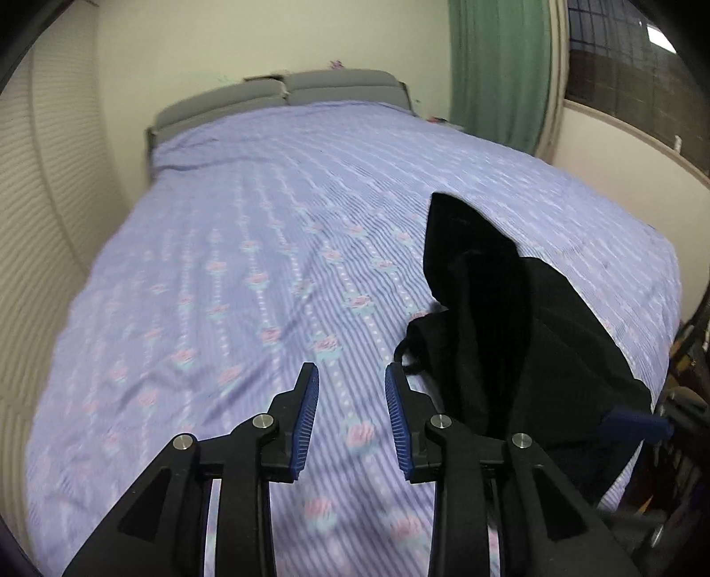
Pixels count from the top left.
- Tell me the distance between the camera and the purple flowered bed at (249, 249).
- 0.372 metres
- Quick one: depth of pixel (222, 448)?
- 0.067 metres
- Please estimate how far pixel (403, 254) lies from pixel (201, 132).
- 1.339 metres
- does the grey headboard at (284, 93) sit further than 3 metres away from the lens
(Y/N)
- N
